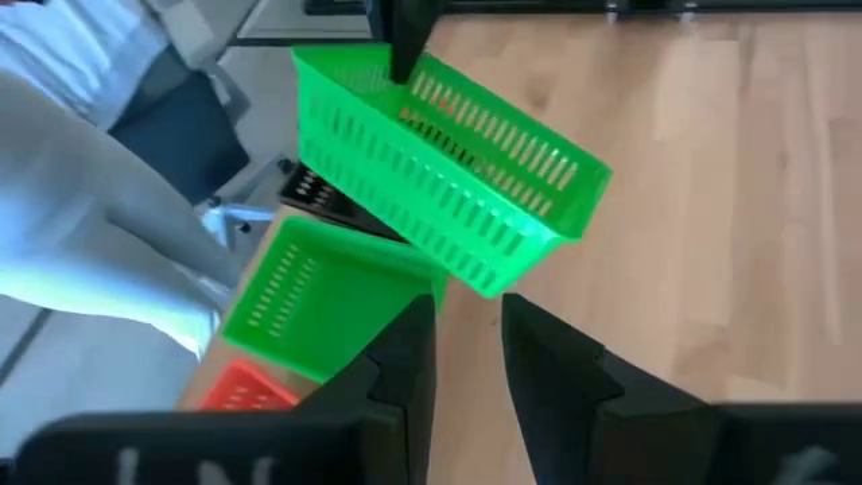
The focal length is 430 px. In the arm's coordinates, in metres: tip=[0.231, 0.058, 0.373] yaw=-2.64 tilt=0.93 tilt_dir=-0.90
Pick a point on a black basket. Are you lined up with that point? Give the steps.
Black basket: pixel (306, 194)
Where the gripper would land if it went straight down: (528, 456)
Offset right in the picture ≈ -0.180 m
Offset up in the picture ≈ 0.215 m
Picture right, in the arm's axes = (cos(yaw), sin(yaw)) = (cos(-2.64), sin(-2.64)) = (-0.877, -0.481)
Picture up, in the arm's axes = (-sin(yaw), cos(yaw)) = (0.481, -0.877)
Move = offset right × picture right + offset up × picture up = -0.180 × (-0.877, -0.481) + 0.215 × (0.481, -0.877) = (0.261, -0.102) m
New position = tip + move = (0.231, 0.058) + (0.261, -0.102) = (0.492, -0.044) m
Distance to move = √(0.261² + (-0.102)²) = 0.280 m
Lined up (within 0.02 m)? 0.280 ≥ 0.02, so no
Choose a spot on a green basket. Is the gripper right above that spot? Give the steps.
Green basket: pixel (340, 278)
Where the gripper would land if it went straight down: (528, 456)
Offset right in the picture ≈ -0.148 m
Offset up in the picture ≈ 0.136 m
Picture right, in the arm's axes = (cos(yaw), sin(yaw)) = (cos(-2.64), sin(-2.64)) = (-0.877, -0.481)
Picture up, in the arm's axes = (-sin(yaw), cos(yaw)) = (0.481, -0.877)
Move = offset right × picture right + offset up × picture up = -0.148 × (-0.877, -0.481) + 0.136 × (0.481, -0.877) = (0.195, -0.048) m
New position = tip + move = (0.231, 0.058) + (0.195, -0.048) = (0.426, 0.010) m
Distance to move = √(0.195² + (-0.048)²) = 0.201 m
Lined up (within 0.02 m)? 0.201 ≥ 0.02, so no
